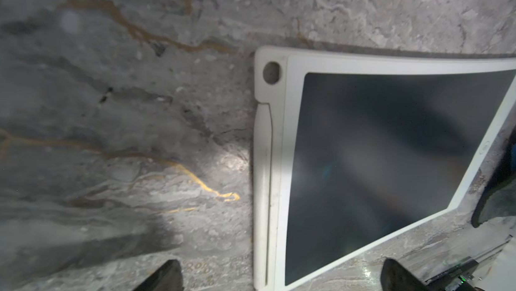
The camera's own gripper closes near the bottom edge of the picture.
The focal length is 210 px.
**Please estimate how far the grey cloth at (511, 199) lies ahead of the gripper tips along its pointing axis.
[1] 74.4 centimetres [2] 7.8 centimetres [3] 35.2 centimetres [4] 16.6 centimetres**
4

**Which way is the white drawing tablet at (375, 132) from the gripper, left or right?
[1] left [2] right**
2

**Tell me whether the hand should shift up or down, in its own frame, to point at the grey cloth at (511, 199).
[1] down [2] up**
1

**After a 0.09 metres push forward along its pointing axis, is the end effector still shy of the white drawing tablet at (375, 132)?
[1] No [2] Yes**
1

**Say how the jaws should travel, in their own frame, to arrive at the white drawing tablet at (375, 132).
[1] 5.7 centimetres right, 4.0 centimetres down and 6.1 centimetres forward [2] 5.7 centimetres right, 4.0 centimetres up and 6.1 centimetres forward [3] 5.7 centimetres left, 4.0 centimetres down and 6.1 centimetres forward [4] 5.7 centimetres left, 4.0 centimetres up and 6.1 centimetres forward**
2

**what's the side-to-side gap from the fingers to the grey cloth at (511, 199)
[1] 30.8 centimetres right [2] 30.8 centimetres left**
1

